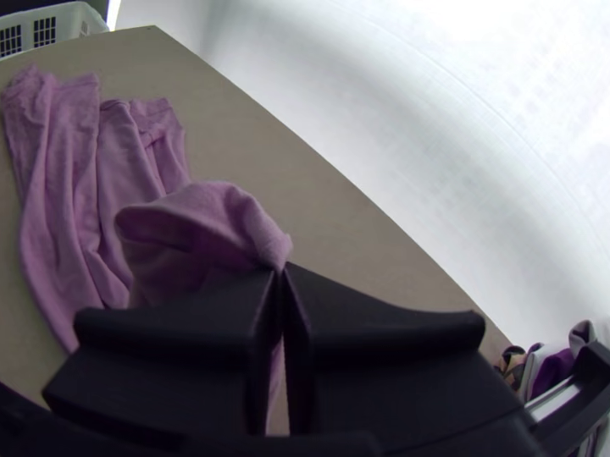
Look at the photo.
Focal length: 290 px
The spot at (403,378) appears at a camera distance of 3.9cm.
Straight-line distance, the spot at (322,29) to the spot at (298,27): 4.6cm.
The segment joining the spot at (415,145) and the spot at (37,170) has a length of 47.2cm.
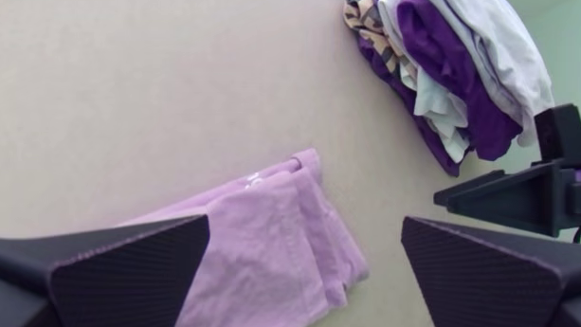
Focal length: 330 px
The spot at (452,254) appears at a camera distance of 7.6cm.
Straight-line distance, the spot at (406,126) to the spot at (367,200): 14.3cm.
The segment joining the spot at (348,46) and the spot at (343,87) has a length of 6.9cm.
